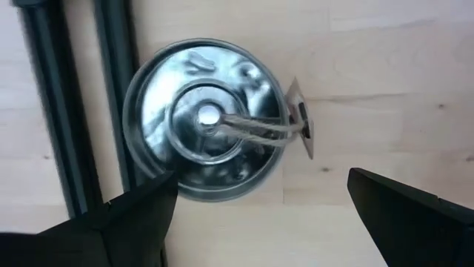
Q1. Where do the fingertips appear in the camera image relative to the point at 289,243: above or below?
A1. above

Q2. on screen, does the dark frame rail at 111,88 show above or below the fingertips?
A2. above

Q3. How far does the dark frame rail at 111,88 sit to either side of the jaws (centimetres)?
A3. left by 10.8 cm

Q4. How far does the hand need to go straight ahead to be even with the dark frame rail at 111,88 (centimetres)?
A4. about 8.6 cm

